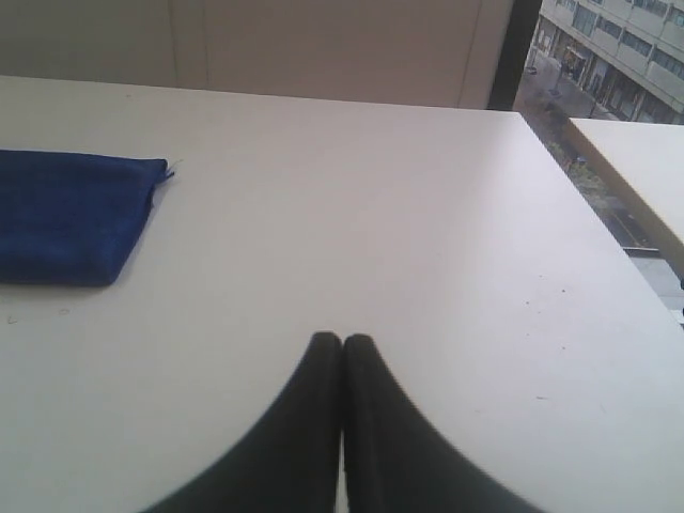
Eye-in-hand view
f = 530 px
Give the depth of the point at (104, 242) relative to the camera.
38.9 cm
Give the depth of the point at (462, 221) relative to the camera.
47.9 cm
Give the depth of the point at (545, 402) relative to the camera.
31.8 cm
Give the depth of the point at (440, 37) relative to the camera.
86.0 cm
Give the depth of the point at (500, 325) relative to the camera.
37.0 cm
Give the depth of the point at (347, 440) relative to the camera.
9.5 cm
